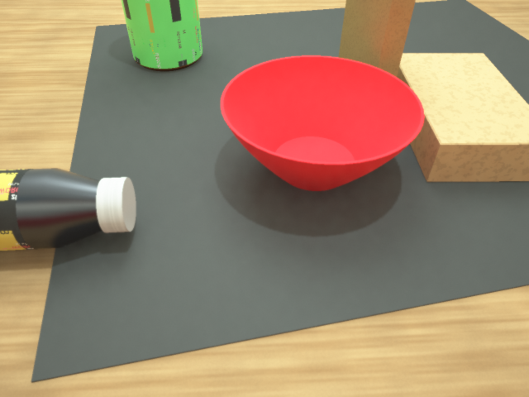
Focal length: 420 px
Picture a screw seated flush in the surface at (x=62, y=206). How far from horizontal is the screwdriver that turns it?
about 43 degrees

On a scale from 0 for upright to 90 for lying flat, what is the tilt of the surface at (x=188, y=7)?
about 0 degrees

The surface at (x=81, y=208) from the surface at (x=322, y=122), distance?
about 174 millimeters

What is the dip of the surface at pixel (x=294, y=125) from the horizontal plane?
about 51 degrees

